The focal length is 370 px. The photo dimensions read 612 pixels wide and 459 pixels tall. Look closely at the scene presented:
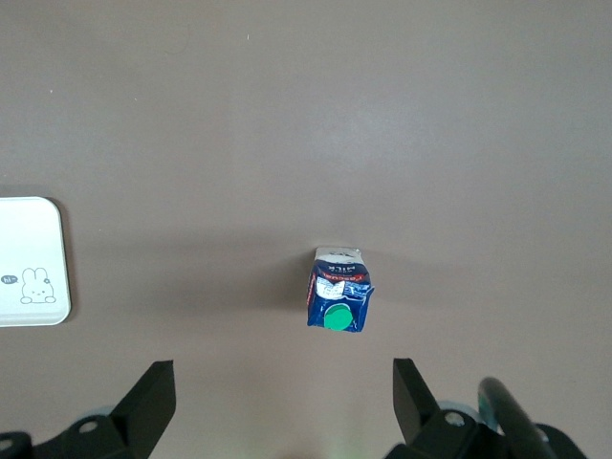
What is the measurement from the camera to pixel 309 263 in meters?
0.630

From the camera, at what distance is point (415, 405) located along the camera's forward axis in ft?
0.384

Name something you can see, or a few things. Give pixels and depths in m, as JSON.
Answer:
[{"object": "milk", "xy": [337, 296], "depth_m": 0.428}, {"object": "tray", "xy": [30, 258], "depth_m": 0.622}]

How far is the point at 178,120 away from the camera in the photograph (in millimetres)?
595

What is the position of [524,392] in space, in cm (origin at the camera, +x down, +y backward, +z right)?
(29.3, -66.4, 39.2)

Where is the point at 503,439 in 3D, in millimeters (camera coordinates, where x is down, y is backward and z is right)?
(59, -103, 55)

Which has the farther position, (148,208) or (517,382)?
(517,382)

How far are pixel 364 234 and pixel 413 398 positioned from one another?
508mm

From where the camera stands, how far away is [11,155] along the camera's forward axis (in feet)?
1.978

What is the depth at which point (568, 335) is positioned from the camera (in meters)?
0.648

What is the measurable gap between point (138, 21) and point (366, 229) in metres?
0.491

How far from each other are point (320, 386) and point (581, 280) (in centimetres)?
49.2

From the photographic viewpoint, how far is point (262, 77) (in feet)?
1.921

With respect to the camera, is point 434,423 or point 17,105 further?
point 17,105

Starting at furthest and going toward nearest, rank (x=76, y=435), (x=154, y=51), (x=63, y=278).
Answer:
1. (x=63, y=278)
2. (x=154, y=51)
3. (x=76, y=435)

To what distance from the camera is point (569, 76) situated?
1.918 ft

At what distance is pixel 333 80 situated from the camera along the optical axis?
0.586 m

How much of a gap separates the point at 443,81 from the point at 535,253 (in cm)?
32.9
